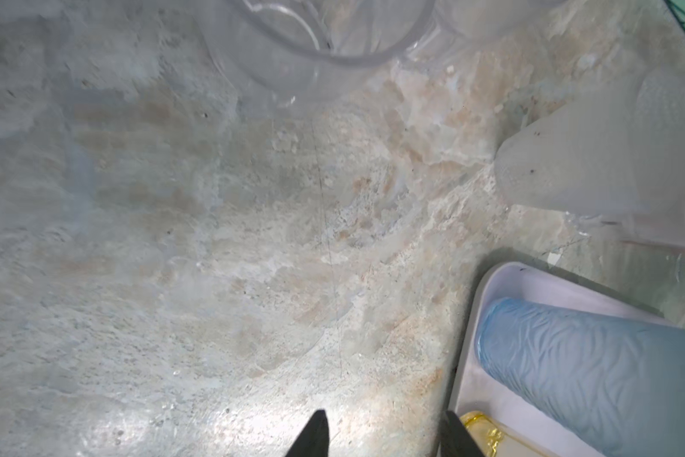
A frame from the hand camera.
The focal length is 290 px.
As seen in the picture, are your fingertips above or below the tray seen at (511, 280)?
Below.

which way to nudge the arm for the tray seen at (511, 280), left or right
Right.

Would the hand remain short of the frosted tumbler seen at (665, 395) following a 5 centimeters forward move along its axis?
No.

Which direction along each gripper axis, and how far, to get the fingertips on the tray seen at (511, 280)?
11.4 centimeters right / 4.3 centimeters down / 15.6 centimeters forward.

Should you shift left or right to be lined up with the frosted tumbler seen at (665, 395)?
Right.

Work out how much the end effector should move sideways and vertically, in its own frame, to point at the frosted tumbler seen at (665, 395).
12.8 centimeters right / 2.2 centimeters down.

